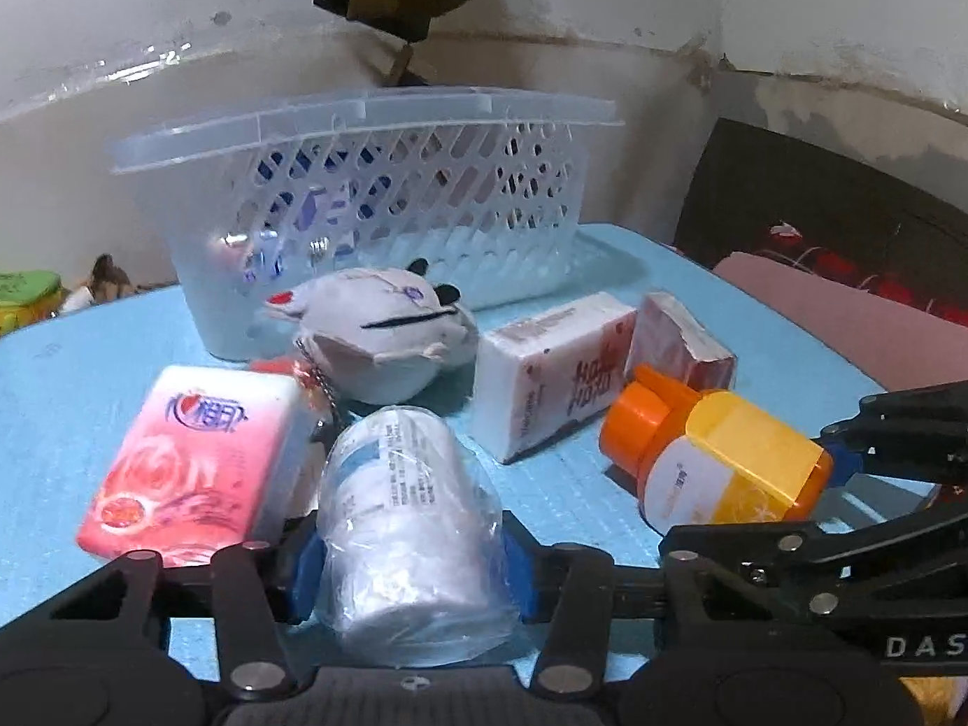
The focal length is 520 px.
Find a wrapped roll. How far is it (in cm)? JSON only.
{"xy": [411, 537], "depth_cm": 11.8}
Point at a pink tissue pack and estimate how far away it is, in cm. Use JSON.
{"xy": [201, 460], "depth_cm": 14.5}
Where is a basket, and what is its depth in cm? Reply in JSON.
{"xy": [369, 117], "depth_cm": 20.3}
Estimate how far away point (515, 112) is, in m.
0.226
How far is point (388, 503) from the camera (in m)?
0.127
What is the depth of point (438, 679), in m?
0.061
